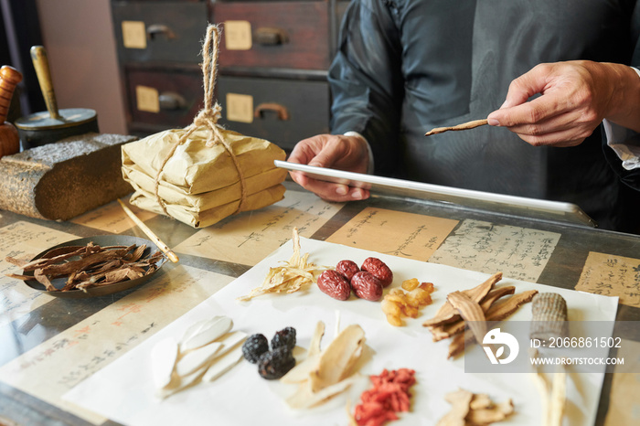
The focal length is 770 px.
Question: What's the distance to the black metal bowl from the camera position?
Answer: Around 520 millimeters.

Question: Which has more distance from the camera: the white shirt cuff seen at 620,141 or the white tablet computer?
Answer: The white shirt cuff.

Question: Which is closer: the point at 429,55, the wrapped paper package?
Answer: It looks like the wrapped paper package is nearer.

